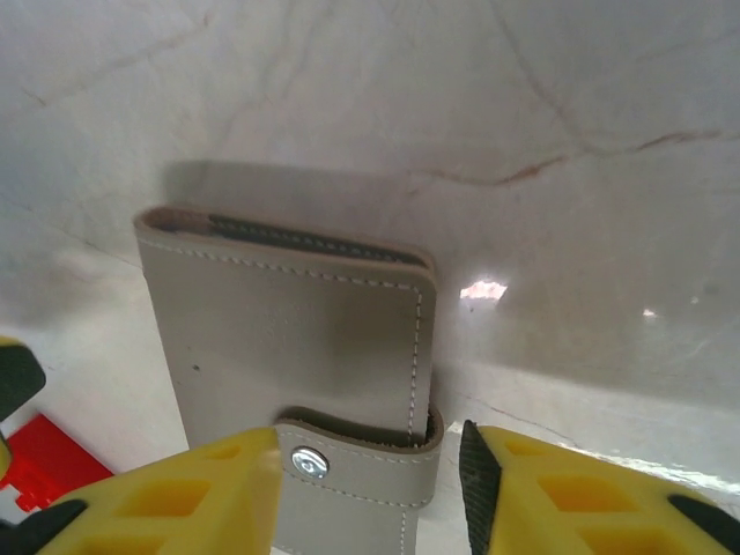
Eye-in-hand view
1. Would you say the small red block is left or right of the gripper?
Left.
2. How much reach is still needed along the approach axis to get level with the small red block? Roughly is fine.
0.07 m.
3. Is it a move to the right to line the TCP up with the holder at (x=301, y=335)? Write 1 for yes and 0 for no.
0
